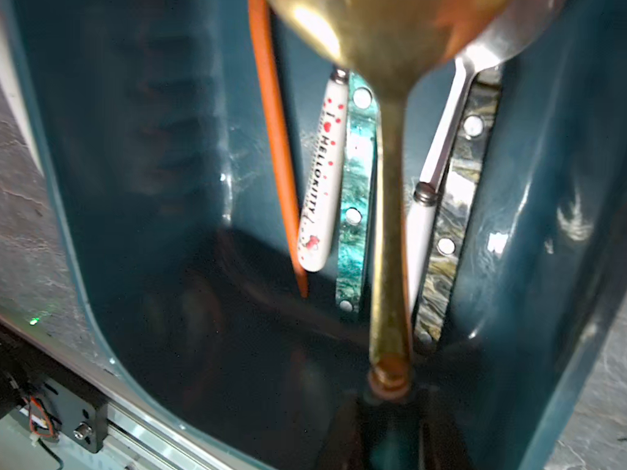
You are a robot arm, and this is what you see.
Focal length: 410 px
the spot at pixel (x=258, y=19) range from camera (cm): 14.8
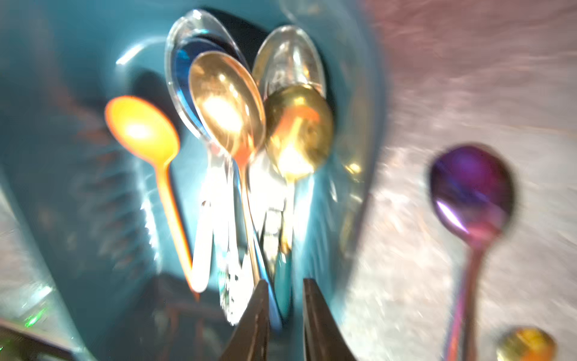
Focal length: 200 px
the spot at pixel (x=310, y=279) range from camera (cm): 9.3
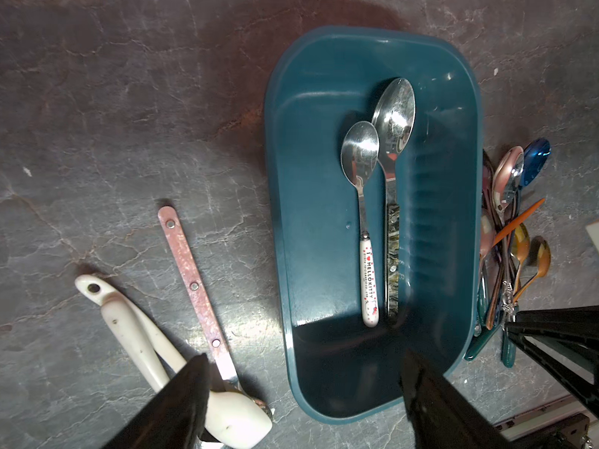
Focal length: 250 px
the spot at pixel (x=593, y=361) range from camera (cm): 18.1
